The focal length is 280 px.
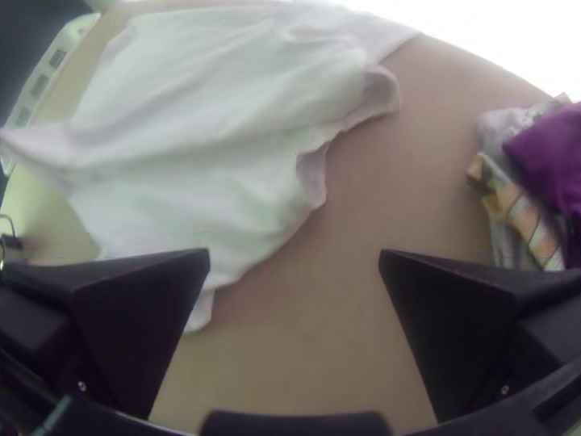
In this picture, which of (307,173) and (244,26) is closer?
(307,173)

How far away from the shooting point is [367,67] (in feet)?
0.866

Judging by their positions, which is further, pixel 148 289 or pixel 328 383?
pixel 328 383

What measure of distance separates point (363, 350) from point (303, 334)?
6.2 cm

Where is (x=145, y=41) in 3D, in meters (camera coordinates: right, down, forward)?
(-0.287, -0.331, 0.403)

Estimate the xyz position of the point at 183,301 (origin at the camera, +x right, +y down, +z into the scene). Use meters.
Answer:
(-0.036, 0.029, 0.086)

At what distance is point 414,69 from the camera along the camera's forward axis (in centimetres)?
28.0

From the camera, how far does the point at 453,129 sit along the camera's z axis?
0.259 m

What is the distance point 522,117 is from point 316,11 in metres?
0.318

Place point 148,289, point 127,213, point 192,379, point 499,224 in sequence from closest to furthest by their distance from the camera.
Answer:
point 148,289, point 499,224, point 192,379, point 127,213

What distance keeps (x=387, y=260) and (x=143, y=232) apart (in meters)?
0.309

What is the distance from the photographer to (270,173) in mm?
288

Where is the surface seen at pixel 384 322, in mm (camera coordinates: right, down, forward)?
(90, 104, 246)

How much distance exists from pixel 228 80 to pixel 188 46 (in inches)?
5.15

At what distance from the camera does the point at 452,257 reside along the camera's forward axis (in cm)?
24.1

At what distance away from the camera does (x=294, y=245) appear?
0.912 feet

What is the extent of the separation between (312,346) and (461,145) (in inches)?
10.35

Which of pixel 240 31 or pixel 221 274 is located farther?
pixel 240 31

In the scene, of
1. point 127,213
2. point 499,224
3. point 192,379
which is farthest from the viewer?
point 127,213

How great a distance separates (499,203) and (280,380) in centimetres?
27.2

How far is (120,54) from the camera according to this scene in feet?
1.367

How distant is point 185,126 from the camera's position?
1.096ft

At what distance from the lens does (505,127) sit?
0.210 meters
